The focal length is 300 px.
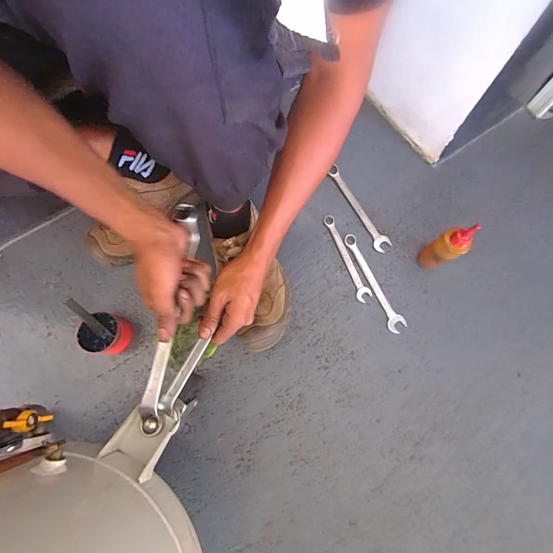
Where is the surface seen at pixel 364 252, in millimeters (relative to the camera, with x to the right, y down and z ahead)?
(167, -46, 562)

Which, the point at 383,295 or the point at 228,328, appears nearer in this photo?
the point at 228,328

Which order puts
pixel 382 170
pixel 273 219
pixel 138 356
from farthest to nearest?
pixel 382 170 > pixel 138 356 > pixel 273 219

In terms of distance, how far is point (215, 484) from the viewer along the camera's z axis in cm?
48.1

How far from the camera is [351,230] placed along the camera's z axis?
1.875 feet

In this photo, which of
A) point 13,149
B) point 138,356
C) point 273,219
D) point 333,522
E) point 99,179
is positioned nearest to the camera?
point 13,149

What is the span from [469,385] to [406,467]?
0.565 feet

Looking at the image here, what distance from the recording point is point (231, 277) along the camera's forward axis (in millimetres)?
424

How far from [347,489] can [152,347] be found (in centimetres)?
39.3

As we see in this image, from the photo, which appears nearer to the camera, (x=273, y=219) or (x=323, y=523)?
(x=273, y=219)

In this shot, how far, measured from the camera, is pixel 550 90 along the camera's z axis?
1.787 feet

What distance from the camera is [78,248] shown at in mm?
603

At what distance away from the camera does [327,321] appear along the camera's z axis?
1.764 ft

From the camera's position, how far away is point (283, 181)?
15.20 inches

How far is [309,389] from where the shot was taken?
509mm

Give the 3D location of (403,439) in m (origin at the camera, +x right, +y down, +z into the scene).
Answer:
(0.206, 0.262, 0.483)

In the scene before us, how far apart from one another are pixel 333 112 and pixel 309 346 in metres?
0.361

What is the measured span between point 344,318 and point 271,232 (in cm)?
22.2

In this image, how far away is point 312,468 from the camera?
1.578 ft

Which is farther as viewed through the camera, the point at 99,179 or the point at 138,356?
the point at 138,356

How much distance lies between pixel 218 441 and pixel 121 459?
0.150m

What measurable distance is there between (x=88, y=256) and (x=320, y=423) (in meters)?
0.521

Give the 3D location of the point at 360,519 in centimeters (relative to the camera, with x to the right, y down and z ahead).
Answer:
(12.9, 37.0, 46.2)
